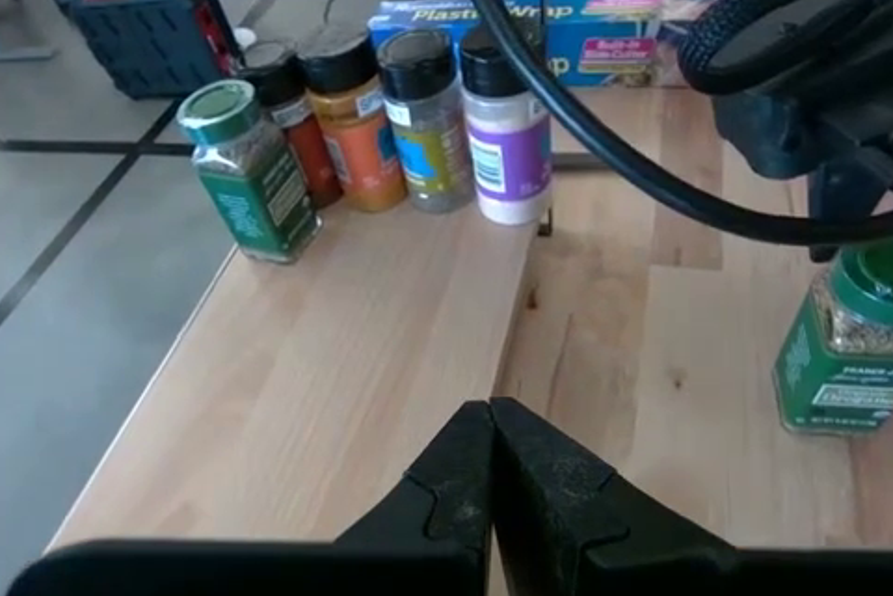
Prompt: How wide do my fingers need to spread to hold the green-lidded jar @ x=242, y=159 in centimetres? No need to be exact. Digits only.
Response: 5

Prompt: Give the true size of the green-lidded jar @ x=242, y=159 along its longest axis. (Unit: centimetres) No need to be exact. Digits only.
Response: 11

